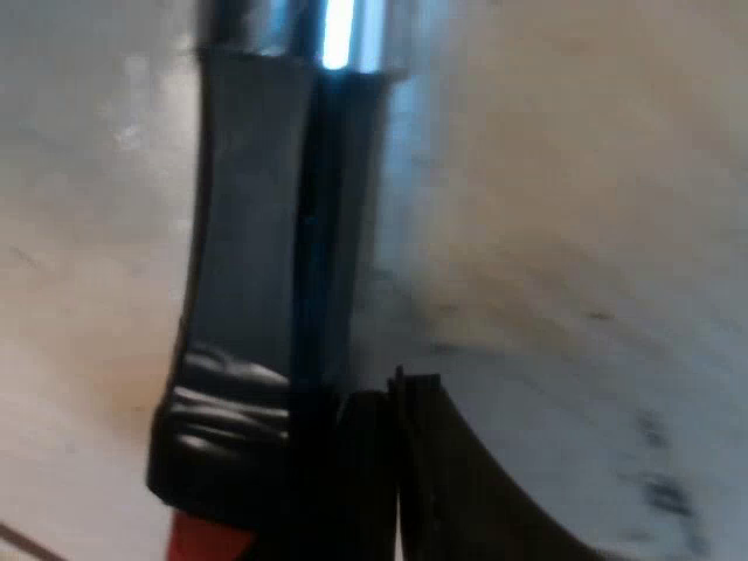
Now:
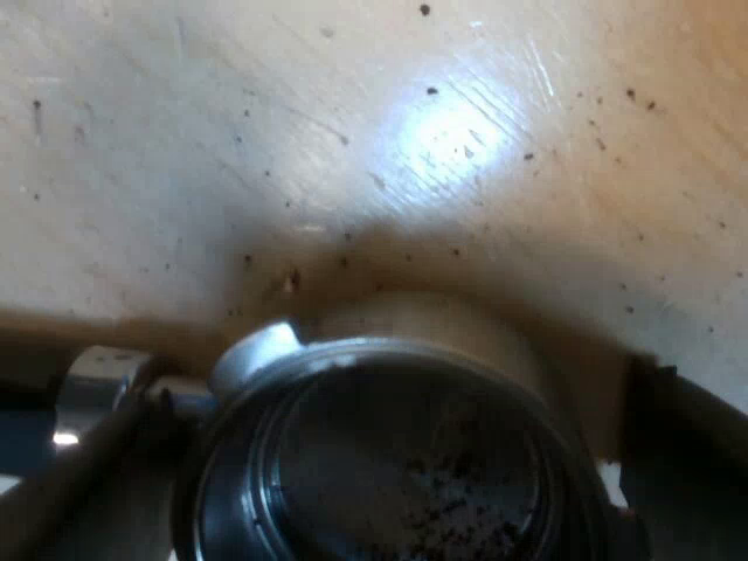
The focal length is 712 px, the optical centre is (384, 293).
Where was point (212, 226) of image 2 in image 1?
out of view
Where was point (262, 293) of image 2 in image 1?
out of view
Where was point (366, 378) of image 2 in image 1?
out of view
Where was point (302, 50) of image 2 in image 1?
out of view
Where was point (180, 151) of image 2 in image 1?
out of view
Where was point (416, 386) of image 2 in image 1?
out of view
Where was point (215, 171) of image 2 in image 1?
out of view
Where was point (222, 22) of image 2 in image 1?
out of view
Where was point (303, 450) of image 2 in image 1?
out of view
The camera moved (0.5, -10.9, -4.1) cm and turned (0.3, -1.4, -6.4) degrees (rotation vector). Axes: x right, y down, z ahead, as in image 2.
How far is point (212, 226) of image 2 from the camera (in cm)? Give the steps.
In image 1: out of view, so can't triangulate
Estimated depth ≈ 12.5 cm
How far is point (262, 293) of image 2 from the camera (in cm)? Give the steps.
In image 1: out of view, so can't triangulate
Estimated depth ≈ 12.7 cm
